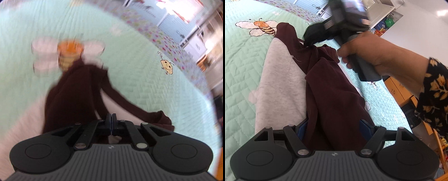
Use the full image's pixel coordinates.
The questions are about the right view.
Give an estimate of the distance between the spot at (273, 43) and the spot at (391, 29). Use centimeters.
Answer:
They're about 262.4 centimeters apart.
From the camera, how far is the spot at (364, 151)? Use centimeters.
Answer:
The camera is 5.7 centimeters from the spot at (364, 151).
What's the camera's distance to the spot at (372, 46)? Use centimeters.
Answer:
I'd say 13.4 centimeters.
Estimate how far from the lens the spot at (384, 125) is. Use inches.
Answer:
Roughly 12.5 inches.
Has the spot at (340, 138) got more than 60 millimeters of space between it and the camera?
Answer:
Yes
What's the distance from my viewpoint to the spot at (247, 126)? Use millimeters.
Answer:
Roughly 78 millimeters from the viewpoint.
